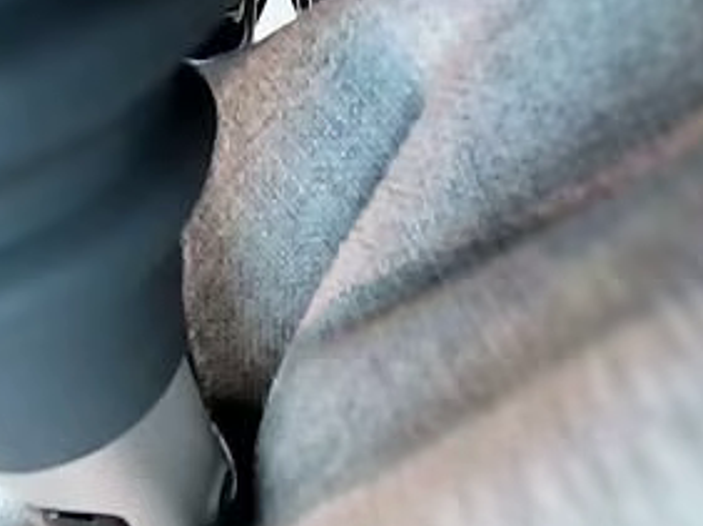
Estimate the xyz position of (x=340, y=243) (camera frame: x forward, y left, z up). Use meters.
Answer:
(0.087, 0.001, 0.002)

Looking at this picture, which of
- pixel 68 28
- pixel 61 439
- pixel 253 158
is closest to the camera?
pixel 68 28

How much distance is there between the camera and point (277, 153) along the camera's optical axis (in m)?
0.09

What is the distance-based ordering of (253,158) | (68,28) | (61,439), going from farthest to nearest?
(253,158), (61,439), (68,28)

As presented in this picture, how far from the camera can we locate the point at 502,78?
0.09m

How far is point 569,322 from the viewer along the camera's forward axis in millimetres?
76

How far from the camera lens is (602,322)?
74 millimetres

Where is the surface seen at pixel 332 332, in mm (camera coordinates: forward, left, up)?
(86, 2, -8)

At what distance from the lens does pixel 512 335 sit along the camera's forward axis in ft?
0.26

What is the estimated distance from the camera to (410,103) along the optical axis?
0.09m

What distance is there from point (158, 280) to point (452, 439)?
0.03 m

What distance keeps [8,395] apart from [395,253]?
4.4 cm

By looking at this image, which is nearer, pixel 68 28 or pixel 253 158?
pixel 68 28

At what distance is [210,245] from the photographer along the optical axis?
0.301 feet

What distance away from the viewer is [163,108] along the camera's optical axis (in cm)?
5.3

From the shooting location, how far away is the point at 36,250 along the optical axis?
4.9cm

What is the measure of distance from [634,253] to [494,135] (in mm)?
19

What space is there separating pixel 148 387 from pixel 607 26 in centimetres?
6.2

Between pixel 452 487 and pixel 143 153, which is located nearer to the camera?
pixel 143 153

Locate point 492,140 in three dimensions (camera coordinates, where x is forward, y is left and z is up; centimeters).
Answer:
(8.4, -1.5, 1.3)

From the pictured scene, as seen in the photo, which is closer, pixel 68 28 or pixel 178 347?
pixel 68 28
